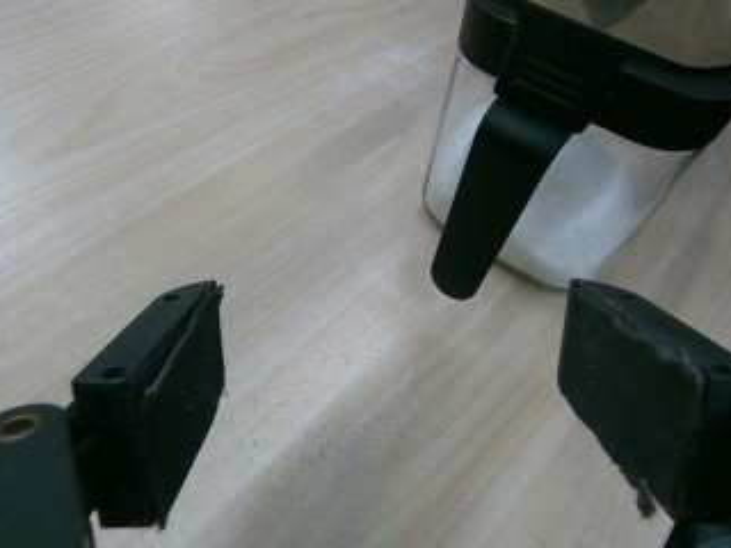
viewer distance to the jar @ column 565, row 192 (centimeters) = 14.5
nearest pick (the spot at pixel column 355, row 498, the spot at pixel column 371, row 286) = spot at pixel column 355, row 498
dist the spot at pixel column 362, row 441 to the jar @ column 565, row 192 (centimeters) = 9.2
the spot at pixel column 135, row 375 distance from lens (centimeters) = 6.5
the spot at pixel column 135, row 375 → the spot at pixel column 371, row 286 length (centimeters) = 11.1
